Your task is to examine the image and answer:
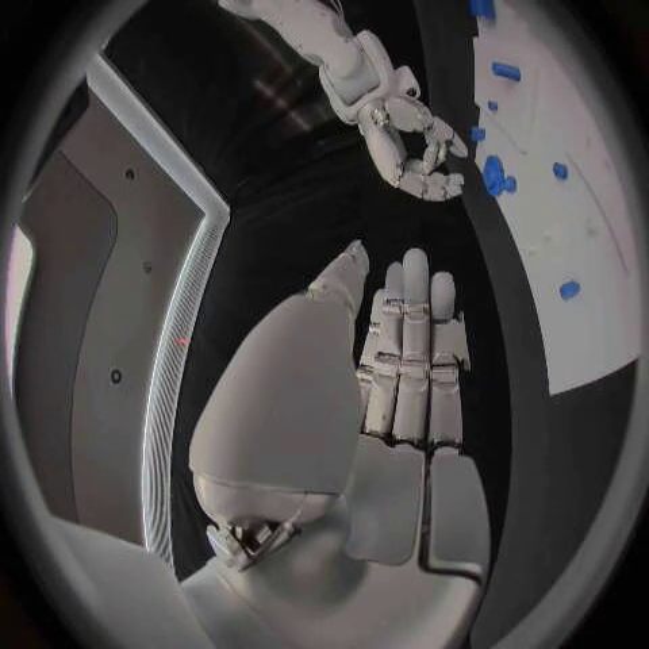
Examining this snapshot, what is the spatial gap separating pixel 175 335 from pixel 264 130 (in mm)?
1350

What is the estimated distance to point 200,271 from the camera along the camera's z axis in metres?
1.175

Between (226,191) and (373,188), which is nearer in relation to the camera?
(373,188)

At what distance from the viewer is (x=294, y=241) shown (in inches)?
38.62

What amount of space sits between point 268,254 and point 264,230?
221 mm

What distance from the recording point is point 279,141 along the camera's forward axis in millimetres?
1098

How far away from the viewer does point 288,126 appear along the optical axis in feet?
3.363

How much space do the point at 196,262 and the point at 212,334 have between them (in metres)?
0.536

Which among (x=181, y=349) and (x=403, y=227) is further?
(x=181, y=349)

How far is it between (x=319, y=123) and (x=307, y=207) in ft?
1.974

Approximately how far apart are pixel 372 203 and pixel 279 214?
2.082 feet

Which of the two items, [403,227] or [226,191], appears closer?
[403,227]

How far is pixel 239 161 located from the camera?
1.162 meters

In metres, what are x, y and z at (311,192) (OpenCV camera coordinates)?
(-0.106, -0.703, 1.076)

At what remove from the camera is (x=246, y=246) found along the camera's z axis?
3.785 feet

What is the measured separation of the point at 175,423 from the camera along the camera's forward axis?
0.897 metres

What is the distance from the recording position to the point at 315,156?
3.838ft

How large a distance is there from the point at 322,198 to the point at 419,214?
58.4 cm

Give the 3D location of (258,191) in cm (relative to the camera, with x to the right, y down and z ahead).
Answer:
(-60.3, -95.0, 137.0)

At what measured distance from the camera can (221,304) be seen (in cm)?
106.0

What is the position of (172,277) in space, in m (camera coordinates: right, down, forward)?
(-1.079, -0.272, 0.980)
